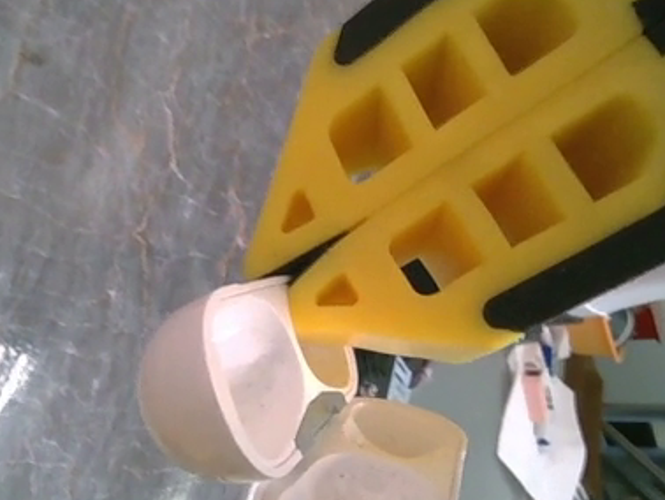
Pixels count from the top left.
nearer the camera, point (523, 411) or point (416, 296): point (416, 296)
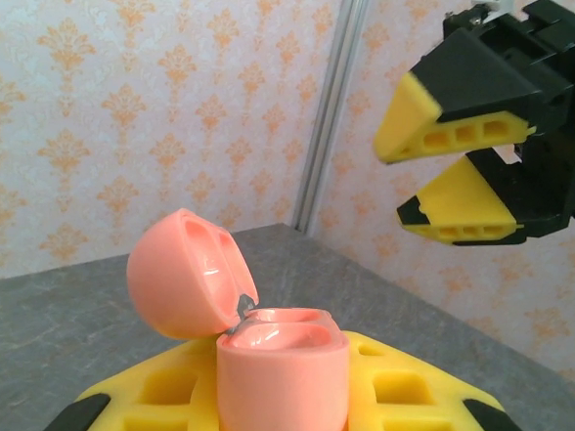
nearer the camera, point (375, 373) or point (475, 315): point (375, 373)
